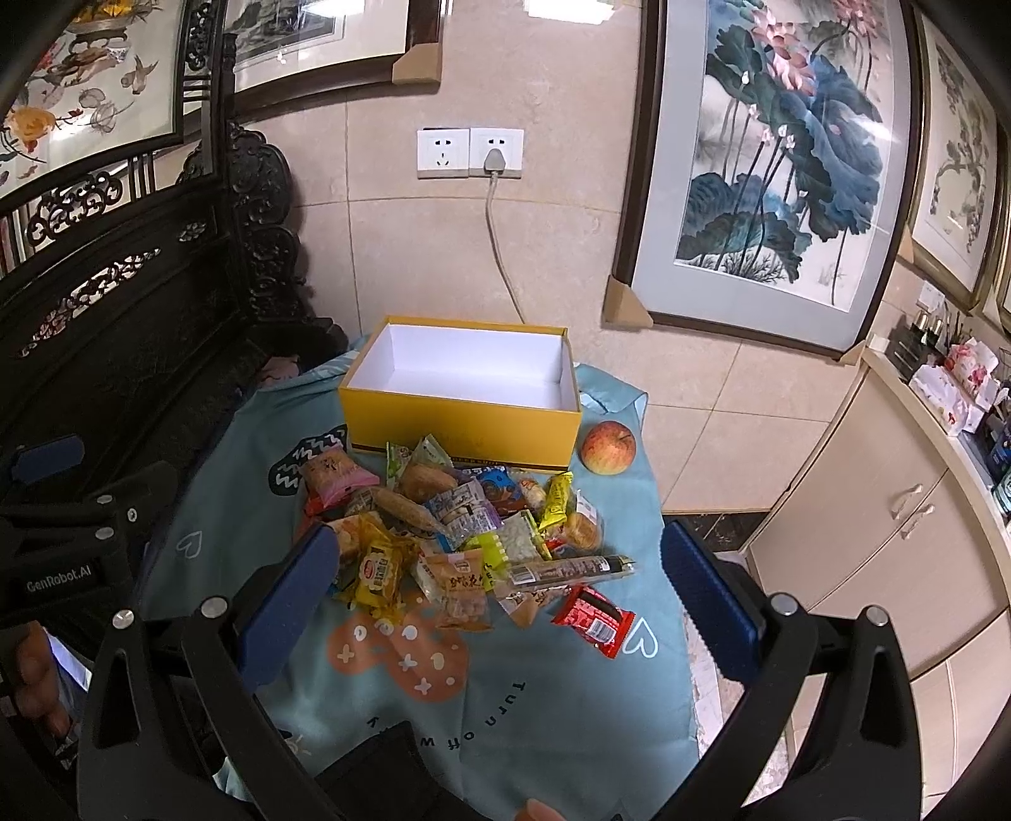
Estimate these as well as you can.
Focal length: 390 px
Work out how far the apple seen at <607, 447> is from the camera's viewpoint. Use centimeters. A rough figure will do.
52 cm
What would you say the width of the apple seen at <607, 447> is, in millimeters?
77 mm
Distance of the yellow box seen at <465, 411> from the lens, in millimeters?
489 mm
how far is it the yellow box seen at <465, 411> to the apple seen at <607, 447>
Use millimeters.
199 mm
